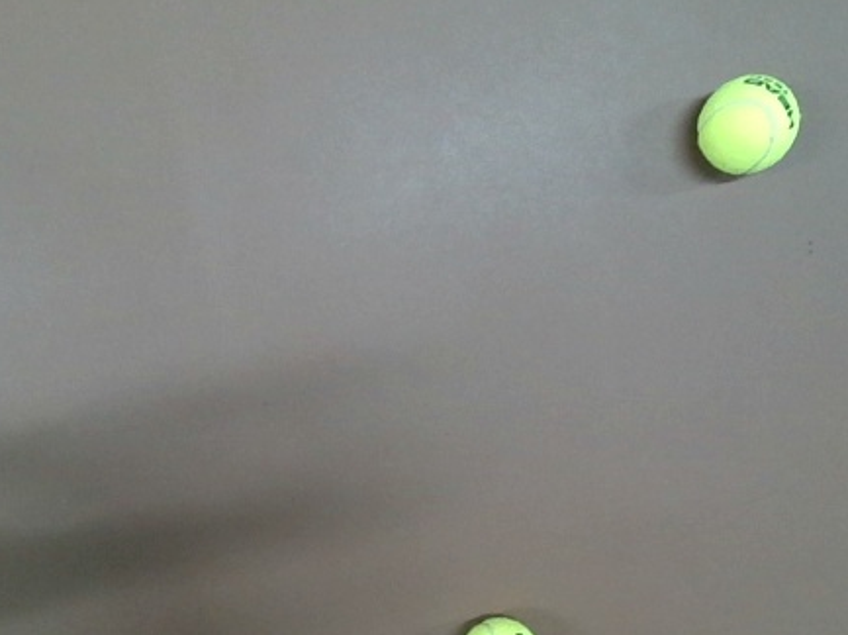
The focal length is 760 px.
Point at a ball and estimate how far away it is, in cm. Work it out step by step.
Pixel: (749, 120)
Edges: (715, 91), (782, 157)
Span in pixels = √((782 − 715)² + (157 − 91)²) = 94 px
Physical span ≈ 6.6 cm
Distance = focal length × physical span / span in pixels = 760 × 6.6 / 94 = 53.4 cm
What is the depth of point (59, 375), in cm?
60.8
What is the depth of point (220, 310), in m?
0.598
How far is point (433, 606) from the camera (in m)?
0.660
